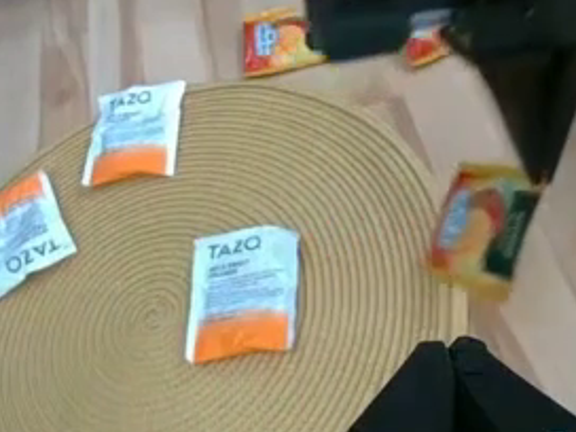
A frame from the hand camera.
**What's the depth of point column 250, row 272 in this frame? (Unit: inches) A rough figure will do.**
16 inches.

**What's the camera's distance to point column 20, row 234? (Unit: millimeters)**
480 millimeters.

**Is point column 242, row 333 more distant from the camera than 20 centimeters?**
Yes.

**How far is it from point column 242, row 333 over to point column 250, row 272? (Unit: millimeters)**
39 millimeters.

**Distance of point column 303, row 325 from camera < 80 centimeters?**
Yes.

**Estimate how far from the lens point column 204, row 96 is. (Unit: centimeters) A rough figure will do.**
51 centimeters.

